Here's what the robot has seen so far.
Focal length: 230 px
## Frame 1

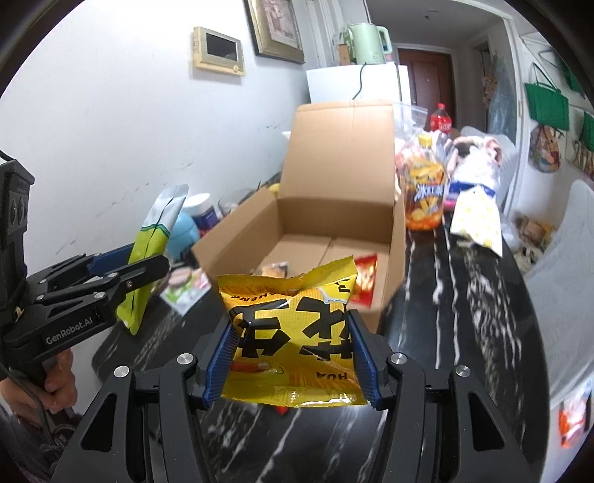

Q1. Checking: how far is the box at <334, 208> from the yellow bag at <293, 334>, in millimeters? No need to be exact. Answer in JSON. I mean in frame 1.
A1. {"answer_mm": 358}

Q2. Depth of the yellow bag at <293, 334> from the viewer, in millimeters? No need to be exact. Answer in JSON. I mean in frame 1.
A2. {"answer_mm": 95}

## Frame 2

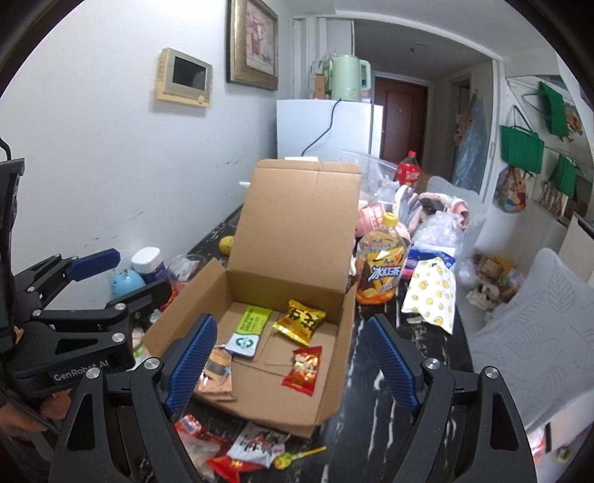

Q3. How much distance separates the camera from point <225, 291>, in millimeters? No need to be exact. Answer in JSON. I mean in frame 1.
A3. {"answer_mm": 109}

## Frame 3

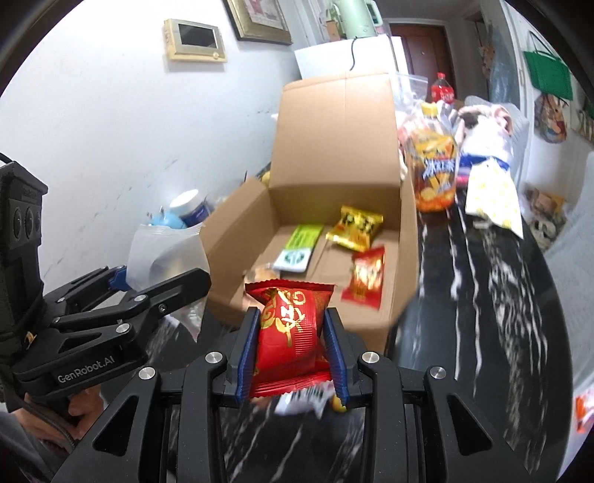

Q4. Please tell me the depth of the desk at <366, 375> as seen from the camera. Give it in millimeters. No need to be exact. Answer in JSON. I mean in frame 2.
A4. {"answer_mm": 336}

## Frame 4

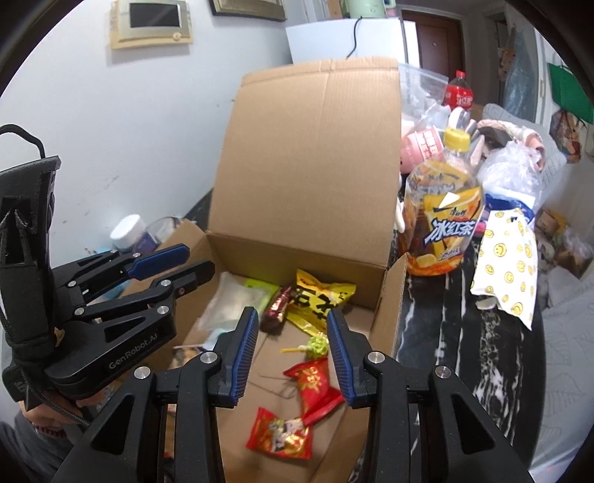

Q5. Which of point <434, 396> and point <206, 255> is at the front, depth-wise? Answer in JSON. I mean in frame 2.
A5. {"answer": "point <434, 396>"}

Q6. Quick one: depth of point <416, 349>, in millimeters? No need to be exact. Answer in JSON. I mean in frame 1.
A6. {"answer_mm": 246}

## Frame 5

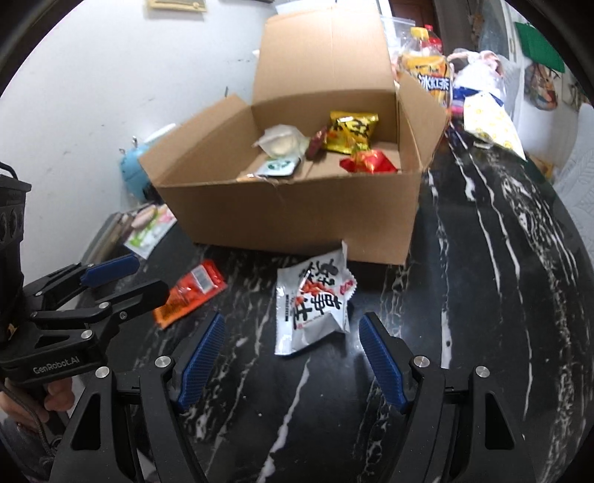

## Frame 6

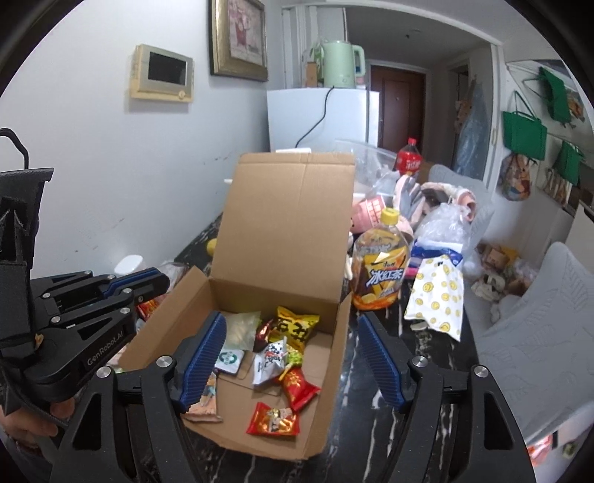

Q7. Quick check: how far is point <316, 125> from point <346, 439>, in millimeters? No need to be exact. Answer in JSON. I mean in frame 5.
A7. {"answer_mm": 385}

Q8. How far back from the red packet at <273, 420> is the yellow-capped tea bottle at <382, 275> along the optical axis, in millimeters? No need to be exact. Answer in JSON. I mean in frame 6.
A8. {"answer_mm": 122}

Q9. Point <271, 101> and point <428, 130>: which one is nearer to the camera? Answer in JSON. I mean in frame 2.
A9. {"answer": "point <271, 101>"}

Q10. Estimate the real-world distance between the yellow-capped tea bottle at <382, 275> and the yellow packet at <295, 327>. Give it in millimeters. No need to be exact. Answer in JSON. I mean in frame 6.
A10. {"answer_mm": 171}

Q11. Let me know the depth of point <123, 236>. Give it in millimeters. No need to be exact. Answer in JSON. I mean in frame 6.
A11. {"answer_mm": 424}

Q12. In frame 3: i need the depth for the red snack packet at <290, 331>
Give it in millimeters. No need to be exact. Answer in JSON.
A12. {"answer_mm": 101}

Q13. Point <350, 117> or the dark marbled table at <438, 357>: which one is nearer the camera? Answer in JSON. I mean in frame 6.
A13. {"answer": "dark marbled table at <438, 357>"}

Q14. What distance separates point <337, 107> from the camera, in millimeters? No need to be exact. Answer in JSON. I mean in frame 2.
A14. {"answer_mm": 874}

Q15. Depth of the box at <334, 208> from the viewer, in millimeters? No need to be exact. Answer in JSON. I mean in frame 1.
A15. {"answer_mm": 422}

